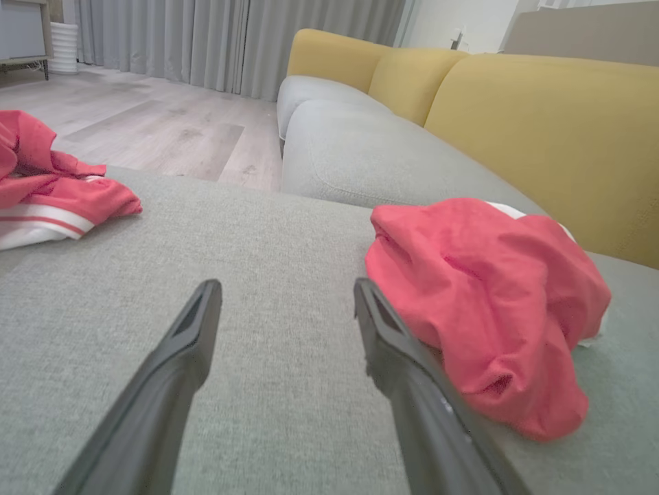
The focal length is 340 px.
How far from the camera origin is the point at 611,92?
788mm

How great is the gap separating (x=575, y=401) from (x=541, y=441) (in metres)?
0.033

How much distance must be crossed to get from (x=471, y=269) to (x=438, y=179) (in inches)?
22.35

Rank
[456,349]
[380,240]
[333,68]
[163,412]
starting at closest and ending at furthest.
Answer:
[163,412] → [456,349] → [380,240] → [333,68]

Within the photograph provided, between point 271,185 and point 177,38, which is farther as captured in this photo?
point 177,38

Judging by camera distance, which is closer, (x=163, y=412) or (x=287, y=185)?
(x=163, y=412)

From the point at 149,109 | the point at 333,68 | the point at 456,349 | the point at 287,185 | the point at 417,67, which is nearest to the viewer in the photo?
the point at 456,349

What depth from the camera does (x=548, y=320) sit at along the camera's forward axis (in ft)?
0.663

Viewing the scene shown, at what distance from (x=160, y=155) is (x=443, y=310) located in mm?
1570

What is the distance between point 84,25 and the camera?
2.906 m

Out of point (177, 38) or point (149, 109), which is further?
point (177, 38)

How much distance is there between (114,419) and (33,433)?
12.3 cm

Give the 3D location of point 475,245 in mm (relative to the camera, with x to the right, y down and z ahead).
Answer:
(86, -1, 210)

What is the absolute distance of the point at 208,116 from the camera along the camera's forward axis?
2292 millimetres

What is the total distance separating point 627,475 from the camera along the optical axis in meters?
0.192

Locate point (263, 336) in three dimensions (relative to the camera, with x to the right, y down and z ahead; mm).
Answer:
(-40, 55, 201)

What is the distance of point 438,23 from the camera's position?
245.5 cm

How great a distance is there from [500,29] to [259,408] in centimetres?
215.8

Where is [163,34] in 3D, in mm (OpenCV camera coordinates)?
(-1569, -2035, 3059)

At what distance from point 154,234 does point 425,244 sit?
20.8 cm

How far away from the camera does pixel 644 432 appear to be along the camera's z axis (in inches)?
8.66

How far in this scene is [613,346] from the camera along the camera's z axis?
0.955ft

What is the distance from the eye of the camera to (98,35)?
296.5cm
